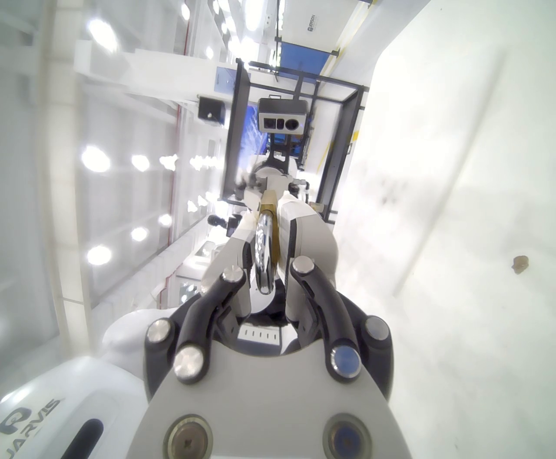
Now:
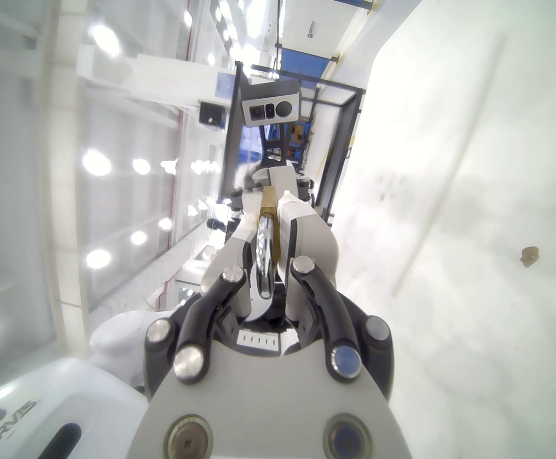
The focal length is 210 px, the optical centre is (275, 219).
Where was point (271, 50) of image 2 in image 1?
[270, 43]
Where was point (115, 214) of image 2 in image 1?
[115, 211]
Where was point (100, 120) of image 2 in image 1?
[98, 116]
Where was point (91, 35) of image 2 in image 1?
[88, 30]
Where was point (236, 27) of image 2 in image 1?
[234, 19]
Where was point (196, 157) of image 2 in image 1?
[196, 152]
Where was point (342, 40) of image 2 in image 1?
[342, 34]
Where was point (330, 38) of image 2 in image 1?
[331, 32]
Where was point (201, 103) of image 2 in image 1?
[200, 98]
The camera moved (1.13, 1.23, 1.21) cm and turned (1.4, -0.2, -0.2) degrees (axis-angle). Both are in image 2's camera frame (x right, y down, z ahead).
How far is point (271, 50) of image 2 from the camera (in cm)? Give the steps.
Same point in image 1: (270, 43)
Lens distortion: too large to triangulate
Estimated depth ≈ 405.3 cm
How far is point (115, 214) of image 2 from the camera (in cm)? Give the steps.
Same point in image 1: (115, 211)
Lens distortion: small
Corrected for the turn = (115, 211) rotated by (-1.4, 0.2, 0.2) degrees = (116, 216)
Parallax in y = 216 - 214 = 2 px, too small to triangulate
Estimated depth ≈ 342.9 cm
